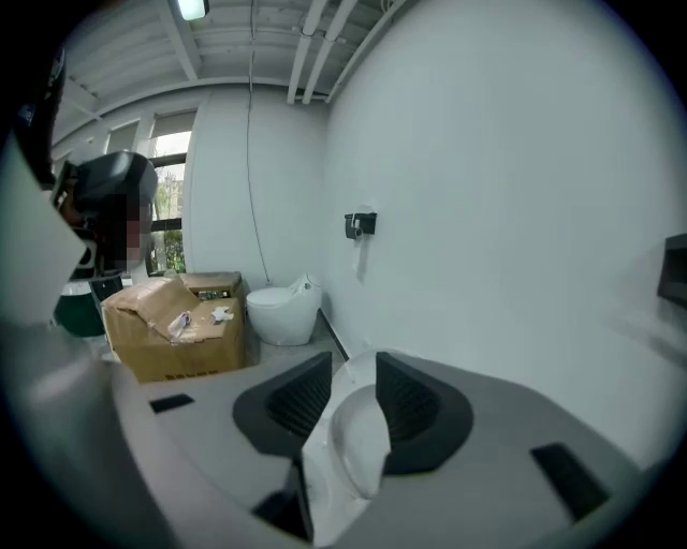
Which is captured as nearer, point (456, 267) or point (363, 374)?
point (363, 374)

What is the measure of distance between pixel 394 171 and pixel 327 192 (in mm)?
1006

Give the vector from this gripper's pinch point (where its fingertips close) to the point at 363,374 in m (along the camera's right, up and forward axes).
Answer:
(0.045, -0.178, 0.220)

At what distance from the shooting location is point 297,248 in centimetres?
177.1

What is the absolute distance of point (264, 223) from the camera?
1.590 m

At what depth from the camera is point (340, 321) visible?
4.393 feet

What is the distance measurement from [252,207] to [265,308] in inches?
42.45

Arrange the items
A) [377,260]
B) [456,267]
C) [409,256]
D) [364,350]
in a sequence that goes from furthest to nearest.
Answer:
[364,350]
[377,260]
[409,256]
[456,267]

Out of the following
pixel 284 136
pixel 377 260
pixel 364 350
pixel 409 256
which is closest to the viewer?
pixel 409 256

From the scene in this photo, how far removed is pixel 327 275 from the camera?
1.587 meters

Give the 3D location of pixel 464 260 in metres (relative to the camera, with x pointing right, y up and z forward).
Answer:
(0.333, 0.033, 0.398)

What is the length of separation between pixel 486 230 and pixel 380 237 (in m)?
0.485

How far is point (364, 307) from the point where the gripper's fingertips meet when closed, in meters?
0.868

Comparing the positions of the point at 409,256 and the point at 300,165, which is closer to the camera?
the point at 409,256

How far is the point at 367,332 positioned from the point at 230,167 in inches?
79.56

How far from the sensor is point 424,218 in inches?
20.57

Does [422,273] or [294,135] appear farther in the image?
[294,135]

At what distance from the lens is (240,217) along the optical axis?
1.488 meters

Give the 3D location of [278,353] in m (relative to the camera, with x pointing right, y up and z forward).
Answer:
(-0.581, -0.700, 1.242)

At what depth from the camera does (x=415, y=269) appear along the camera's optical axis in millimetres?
576

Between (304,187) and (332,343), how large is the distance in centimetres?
165.5

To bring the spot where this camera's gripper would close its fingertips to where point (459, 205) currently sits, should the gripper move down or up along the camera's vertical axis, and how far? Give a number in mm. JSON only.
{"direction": "up", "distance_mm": 247}

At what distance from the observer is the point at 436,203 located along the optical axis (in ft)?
1.546

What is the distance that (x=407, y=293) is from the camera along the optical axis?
61.9cm

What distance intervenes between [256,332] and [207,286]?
23.35 inches

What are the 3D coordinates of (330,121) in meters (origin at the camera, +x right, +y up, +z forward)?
(-0.182, 1.680, 1.419)

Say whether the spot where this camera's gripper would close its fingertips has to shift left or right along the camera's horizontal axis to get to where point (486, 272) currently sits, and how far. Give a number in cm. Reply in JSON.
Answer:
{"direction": "right", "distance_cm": 36.7}
